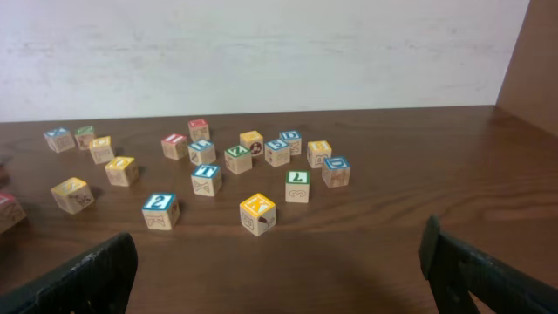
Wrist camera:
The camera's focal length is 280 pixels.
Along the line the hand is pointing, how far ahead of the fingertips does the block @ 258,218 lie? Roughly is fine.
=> 175 mm
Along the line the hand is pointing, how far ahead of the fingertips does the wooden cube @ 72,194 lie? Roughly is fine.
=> 216 mm
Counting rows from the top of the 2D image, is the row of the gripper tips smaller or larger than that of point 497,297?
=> smaller
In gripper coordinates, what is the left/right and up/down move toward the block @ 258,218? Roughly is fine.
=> 20 mm left / 115 mm down
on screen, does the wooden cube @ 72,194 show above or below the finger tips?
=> above
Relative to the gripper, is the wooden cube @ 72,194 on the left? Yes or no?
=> yes
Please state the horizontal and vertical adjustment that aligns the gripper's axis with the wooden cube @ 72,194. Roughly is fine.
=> 249 mm left / 114 mm down
